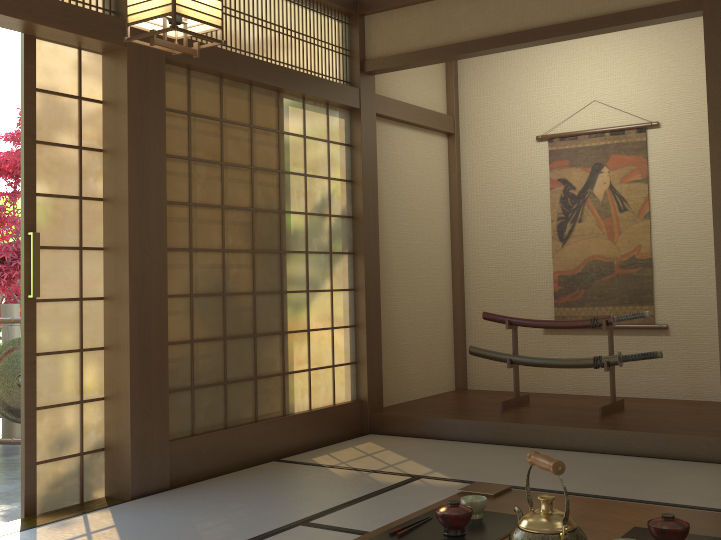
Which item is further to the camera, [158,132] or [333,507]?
[158,132]

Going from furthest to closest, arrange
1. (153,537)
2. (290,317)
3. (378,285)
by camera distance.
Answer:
(378,285), (290,317), (153,537)

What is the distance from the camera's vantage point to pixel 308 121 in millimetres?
5764

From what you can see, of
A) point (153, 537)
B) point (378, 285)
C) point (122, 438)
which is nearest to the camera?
point (153, 537)

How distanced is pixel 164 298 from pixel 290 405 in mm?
1306

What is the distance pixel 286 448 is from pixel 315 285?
3.44ft

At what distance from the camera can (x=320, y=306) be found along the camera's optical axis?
5817 millimetres

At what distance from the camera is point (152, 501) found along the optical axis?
4.32 metres

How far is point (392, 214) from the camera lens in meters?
6.53

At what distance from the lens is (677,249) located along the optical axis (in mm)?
6273

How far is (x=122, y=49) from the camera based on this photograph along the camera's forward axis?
4.44 m

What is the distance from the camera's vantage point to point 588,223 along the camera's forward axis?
6.63 m

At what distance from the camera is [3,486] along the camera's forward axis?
17.3 feet

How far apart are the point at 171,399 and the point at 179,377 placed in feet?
0.40

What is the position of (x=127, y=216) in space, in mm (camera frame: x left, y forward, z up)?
(1151, 4415, 266)

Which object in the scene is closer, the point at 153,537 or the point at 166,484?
the point at 153,537

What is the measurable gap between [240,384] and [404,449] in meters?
1.08

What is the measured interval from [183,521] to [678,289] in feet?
13.0

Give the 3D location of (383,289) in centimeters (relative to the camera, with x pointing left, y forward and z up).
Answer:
(-17, 640, -14)

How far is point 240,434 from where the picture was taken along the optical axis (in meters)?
5.10

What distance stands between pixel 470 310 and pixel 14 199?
4.00m

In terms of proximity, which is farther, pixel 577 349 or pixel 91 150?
pixel 577 349

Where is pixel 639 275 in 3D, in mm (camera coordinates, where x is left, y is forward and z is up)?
(-2035, 6415, -40)
